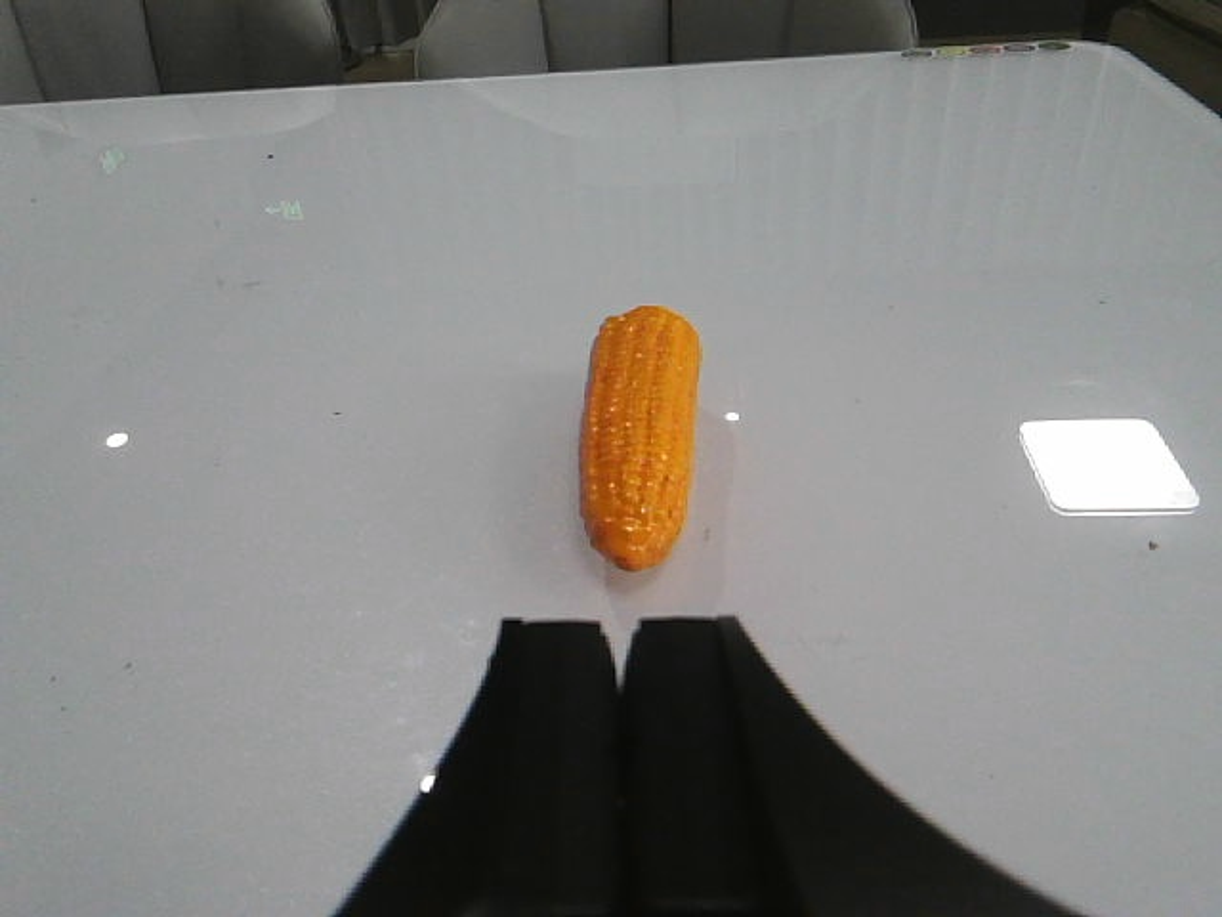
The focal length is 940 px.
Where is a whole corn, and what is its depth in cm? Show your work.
Position in the image: (640, 436)
Edges: (581, 435), (696, 442)
Size in pixels = √((696 - 581)² + (442 - 435)²) = 115 px
True size ≈ 4.2 cm
Distance = focal length × true size / size in pixels = 940 × 4.2 / 115 = 34.3 cm
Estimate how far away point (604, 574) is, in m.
0.336
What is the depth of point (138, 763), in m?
0.285
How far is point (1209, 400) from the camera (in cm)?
39.6
